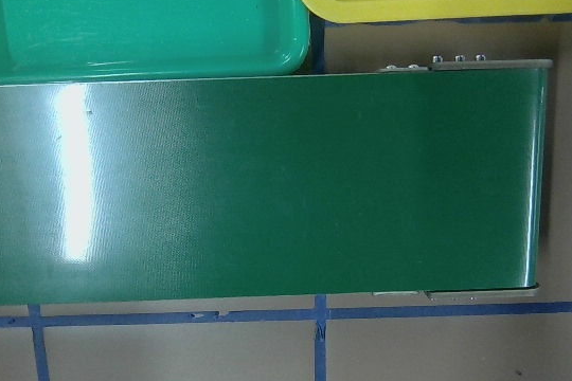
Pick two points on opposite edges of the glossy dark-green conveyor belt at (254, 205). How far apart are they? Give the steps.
Actual span ≈ 14.7 cm
Edge pixels: (250, 79), (257, 295)
Apparent span = √((257 − 250)² + (295 − 79)²) = 216 px
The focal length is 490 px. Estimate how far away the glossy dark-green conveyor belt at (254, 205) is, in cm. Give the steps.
Distance from the camera = focal length × actual span ÷ apparent span = 490 × 14.7 ÷ 216 = 33.3 cm
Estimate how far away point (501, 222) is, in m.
0.337
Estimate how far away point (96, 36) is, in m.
0.376
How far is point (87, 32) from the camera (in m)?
0.375
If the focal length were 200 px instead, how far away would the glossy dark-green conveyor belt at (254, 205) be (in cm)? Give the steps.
Distance from the camera = focal length × actual span ÷ apparent span = 200 × 14.7 ÷ 216 = 13.6 cm
